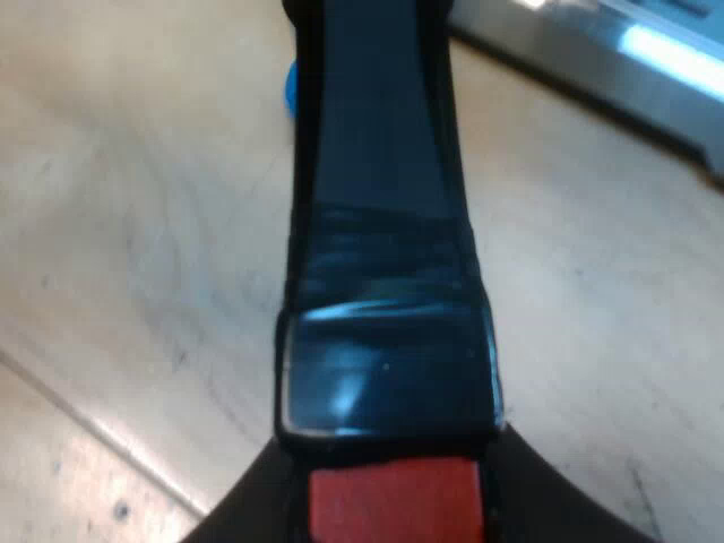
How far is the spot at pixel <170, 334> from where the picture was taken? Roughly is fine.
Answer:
30 cm.
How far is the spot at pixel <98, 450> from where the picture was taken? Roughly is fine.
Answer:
29 cm.
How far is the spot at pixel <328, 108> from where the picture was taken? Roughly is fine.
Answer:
9 cm.
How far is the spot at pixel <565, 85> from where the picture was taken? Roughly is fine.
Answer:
33 cm.
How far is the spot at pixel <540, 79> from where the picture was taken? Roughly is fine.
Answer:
33 cm.
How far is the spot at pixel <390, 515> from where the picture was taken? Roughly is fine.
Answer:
8 cm.
